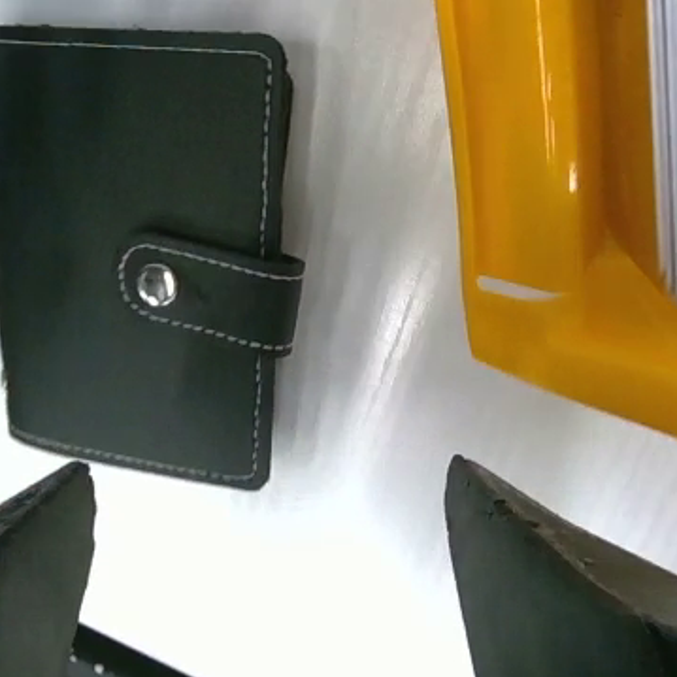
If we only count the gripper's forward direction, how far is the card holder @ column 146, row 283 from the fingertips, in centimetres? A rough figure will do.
Approximately 4 cm.
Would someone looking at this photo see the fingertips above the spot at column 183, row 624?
Yes.
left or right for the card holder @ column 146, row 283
Left, as far as I can tell.
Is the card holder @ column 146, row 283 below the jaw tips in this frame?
No.
